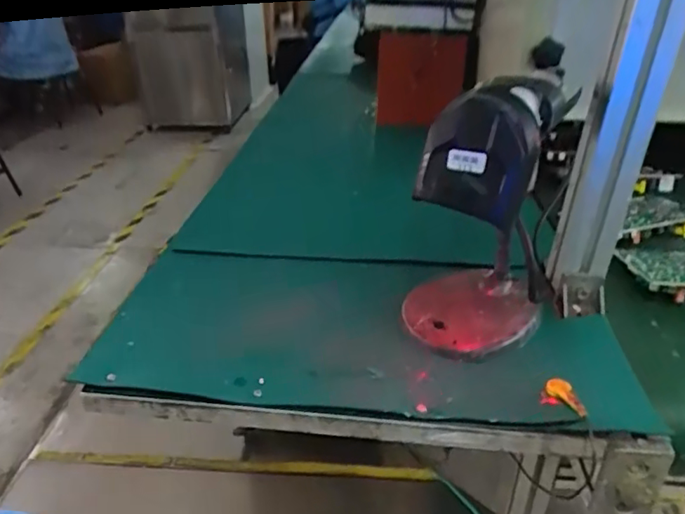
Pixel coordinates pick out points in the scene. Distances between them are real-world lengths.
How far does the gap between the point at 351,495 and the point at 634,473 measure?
0.945 meters

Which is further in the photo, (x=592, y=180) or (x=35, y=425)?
(x=35, y=425)

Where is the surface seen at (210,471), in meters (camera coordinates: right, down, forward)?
(-0.314, 0.509, 1.288)

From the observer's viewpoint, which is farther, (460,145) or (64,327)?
(64,327)

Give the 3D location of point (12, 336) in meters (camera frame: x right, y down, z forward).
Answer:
(-1.050, 0.254, 1.688)

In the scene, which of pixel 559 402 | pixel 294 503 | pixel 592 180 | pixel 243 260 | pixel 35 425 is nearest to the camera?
pixel 559 402

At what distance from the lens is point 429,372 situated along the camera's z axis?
455mm

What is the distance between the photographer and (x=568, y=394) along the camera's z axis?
1.369 ft

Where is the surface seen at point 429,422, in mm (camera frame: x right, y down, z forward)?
(64, 123, 413)

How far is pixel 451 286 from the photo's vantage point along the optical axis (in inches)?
21.09

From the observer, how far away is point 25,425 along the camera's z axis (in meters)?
1.396

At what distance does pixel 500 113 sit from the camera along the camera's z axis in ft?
1.189

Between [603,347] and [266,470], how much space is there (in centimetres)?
99.1

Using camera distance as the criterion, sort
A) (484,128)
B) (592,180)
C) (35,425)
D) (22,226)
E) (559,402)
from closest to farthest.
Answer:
(484,128), (559,402), (592,180), (35,425), (22,226)

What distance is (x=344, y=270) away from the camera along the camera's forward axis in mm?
588

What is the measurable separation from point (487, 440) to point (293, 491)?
970 millimetres

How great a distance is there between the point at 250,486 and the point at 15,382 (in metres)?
0.797

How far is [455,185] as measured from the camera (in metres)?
0.387

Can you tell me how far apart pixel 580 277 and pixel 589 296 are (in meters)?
0.020

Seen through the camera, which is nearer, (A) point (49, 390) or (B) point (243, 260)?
(B) point (243, 260)

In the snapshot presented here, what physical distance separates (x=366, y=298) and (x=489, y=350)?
13.8 cm

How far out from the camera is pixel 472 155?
374mm

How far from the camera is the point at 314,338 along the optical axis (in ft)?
1.663
